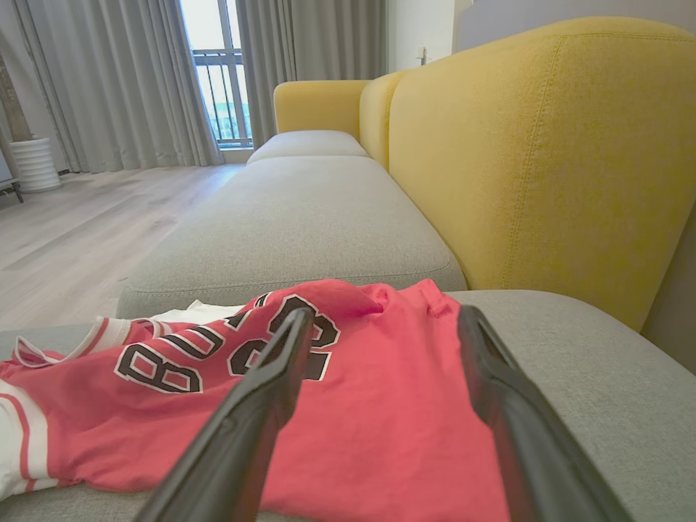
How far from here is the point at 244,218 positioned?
0.722 meters

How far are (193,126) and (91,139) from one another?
883mm

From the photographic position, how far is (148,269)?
22.79 inches

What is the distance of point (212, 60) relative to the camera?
332.1cm

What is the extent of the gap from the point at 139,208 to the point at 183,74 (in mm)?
1614

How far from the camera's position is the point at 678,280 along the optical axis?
51.8 centimetres

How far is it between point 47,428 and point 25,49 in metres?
4.105

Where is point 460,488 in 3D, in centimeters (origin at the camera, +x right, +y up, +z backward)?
(6.1, -12.5, -18.1)

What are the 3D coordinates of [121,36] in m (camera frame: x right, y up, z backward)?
(-1.821, 1.807, -3.107)

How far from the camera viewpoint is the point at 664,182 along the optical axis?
17.94 inches

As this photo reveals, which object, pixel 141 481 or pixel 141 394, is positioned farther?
pixel 141 394

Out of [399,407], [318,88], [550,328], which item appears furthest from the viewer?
[318,88]

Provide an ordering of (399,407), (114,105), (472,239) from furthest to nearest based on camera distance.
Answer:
1. (114,105)
2. (472,239)
3. (399,407)

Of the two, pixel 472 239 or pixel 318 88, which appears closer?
pixel 472 239

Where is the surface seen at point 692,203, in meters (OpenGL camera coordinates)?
(0.505, 0.087, -0.476)

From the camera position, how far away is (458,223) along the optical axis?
651 mm

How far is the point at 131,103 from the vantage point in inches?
129.44

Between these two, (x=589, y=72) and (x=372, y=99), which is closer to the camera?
(x=589, y=72)

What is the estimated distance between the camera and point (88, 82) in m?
3.193

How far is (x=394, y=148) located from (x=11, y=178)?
8.407ft

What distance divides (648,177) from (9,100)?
3587mm

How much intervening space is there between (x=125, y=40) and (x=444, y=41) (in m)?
2.790

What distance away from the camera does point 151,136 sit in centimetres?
340.5
